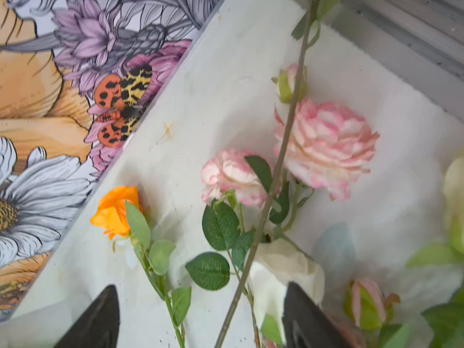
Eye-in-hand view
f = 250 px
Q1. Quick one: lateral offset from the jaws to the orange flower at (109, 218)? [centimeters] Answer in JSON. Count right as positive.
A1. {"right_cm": -12.4}

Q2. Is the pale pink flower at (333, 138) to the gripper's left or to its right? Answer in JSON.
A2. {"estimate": "right"}

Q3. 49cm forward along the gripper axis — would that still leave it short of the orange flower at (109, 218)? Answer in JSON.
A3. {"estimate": false}

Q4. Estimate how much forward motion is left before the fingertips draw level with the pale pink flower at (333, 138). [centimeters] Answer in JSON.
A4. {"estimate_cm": 9.1}

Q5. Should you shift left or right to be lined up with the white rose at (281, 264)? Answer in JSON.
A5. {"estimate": "right"}

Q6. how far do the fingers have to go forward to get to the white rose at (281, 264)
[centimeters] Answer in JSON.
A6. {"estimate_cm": 5.2}

